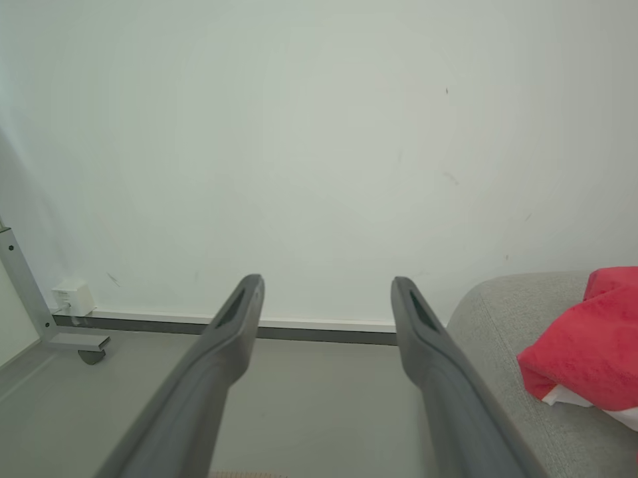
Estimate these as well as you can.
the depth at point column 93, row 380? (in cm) 79.5 cm.
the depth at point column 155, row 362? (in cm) 84.0 cm.
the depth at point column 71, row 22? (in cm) 69.3 cm.
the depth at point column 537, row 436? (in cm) 25.1 cm.
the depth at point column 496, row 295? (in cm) 43.1 cm.
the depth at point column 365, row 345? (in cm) 84.1 cm.
